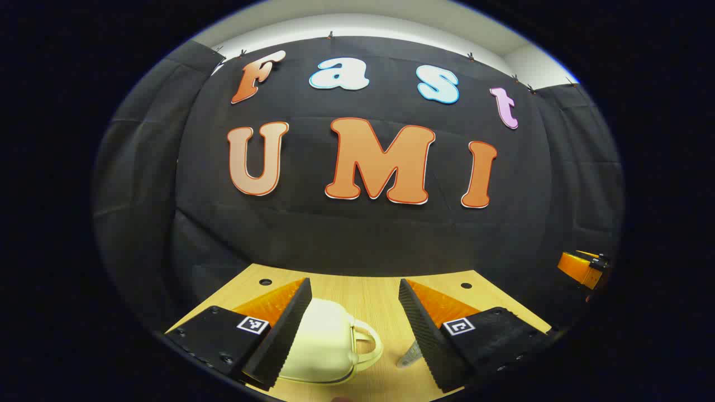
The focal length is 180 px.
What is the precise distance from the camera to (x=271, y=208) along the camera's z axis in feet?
1.94

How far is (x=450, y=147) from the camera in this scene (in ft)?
1.78

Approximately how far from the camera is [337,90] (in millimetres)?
483

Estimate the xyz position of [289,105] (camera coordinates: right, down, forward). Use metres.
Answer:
(-0.234, -0.380, 0.488)

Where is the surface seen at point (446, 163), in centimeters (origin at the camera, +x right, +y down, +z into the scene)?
(31.4, -15.7, 55.8)

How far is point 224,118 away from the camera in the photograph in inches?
19.01

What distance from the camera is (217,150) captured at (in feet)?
1.70

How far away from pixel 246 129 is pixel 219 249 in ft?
2.04

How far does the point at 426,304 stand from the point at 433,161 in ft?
1.83

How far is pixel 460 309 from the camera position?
0.09 metres

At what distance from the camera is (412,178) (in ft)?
1.83

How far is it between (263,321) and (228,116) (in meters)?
0.78

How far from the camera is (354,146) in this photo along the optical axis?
1.738 ft

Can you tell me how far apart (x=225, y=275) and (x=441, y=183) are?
3.451 ft
